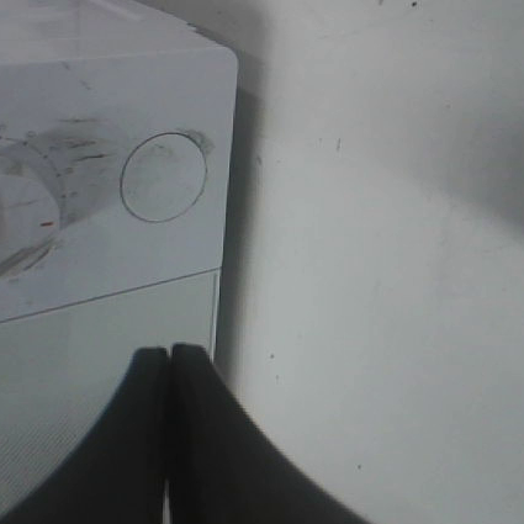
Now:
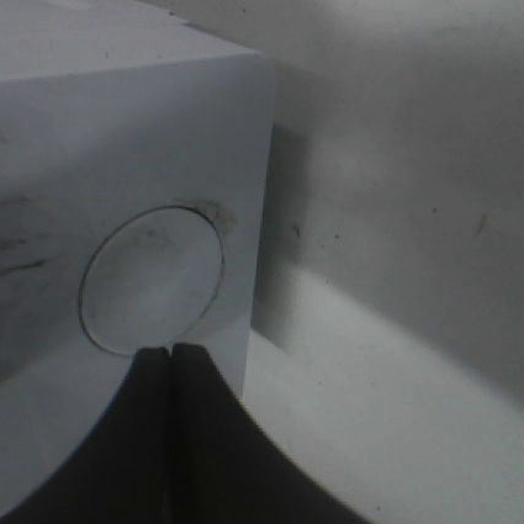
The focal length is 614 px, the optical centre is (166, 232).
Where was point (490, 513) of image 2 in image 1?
[344, 315]
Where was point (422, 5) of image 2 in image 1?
[312, 26]
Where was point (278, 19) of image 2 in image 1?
[250, 30]
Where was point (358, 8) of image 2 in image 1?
[286, 25]
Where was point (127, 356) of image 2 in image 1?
[147, 221]
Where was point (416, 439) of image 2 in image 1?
[313, 281]
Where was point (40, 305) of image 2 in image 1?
[100, 179]
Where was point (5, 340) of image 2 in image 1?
[81, 197]
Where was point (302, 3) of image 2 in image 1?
[262, 21]
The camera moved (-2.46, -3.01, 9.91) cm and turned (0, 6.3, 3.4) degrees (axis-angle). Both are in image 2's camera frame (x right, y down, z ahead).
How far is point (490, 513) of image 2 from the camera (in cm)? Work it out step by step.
Match in image 1: (344, 315)
Lens distortion: small
Without the rotation = (344, 315) rotated by (0, -6.3, -3.4) degrees = (277, 304)
Parallax in x = 277 - 490 = -213 px
Pixels from centre = 277 - 166 = 111 px
Depth = (focal length * move right - pixels from centre * move ahead) / parallax = (614 * (-2.46) - 111 * 9.91) / (-213) = (-1510.44 - 1100.01) / (-213) = -2610.45 / (-213) = 12.3 cm
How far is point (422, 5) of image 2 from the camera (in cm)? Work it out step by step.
Match in image 1: (312, 26)
Lens distortion: small
Without the rotation = (312, 26) rotated by (0, -6.3, -3.4) degrees = (230, 24)
Parallax in x = 230 - 422 = -192 px
Pixels from centre = 230 - 166 = 64 px
Depth = (focal length * move right - pixels from centre * move ahead) / parallax = (614 * (-2.46) - 64 * 9.91) / (-192) = (-1510.44 - 634.24) / (-192) = -2144.68 / (-192) = 11.2 cm
